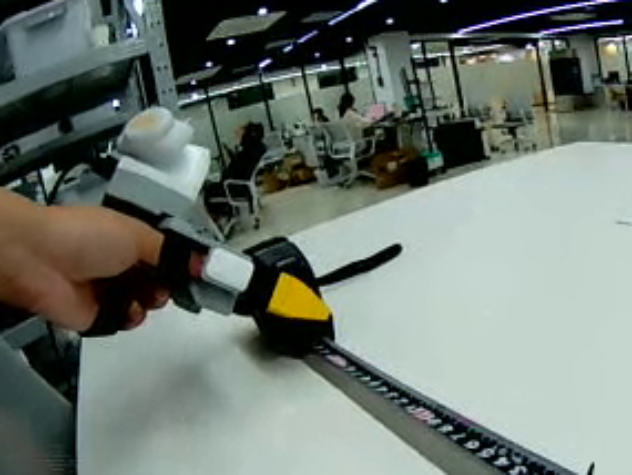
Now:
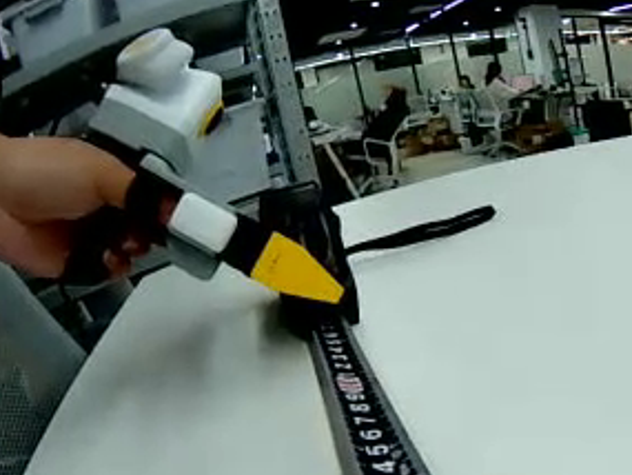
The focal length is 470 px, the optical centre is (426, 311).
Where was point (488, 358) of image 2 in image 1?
[447, 349]
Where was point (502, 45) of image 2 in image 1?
[352, 74]
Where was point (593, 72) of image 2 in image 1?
[443, 94]
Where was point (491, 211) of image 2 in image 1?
[399, 248]
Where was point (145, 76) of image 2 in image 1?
[157, 152]
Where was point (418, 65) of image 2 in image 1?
[270, 100]
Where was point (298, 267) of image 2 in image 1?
[303, 298]
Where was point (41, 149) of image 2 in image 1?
[79, 216]
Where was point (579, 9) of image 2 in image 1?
[429, 34]
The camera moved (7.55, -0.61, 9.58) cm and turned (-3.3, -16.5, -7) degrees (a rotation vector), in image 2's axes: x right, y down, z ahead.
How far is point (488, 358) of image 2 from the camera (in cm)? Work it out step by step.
In image 1: (447, 349)
Lens distortion: small
With the camera's turn undone = (447, 349) rotated by (3.3, 16.5, 7) degrees = (584, 334)
Shift in x = 584 - 488 = 96 px
Pixels from centre = 584 - 426 = 158 px
Depth = (focal length * move right - pixels from centre * move ahead) / shift = (470 * 7.55 - 158 * 9.58) / 96 = (3548.5 - 1513.64) / 96 = 2034.86 / 96 = 21.2 cm
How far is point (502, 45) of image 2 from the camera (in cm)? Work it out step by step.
In image 1: (352, 74)
Lens distortion: too large to triangulate
Depth by eye ~ 539.1 cm
